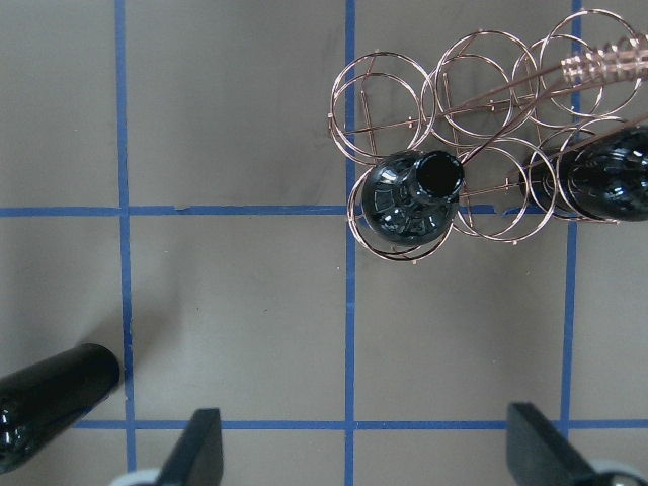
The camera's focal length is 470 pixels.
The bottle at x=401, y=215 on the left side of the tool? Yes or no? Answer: No.
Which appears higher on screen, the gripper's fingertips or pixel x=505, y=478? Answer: The gripper's fingertips.
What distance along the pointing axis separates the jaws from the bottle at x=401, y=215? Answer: 0.167m.
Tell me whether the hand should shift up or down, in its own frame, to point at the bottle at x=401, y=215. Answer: Up.
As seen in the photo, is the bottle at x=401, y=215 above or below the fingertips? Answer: Above.
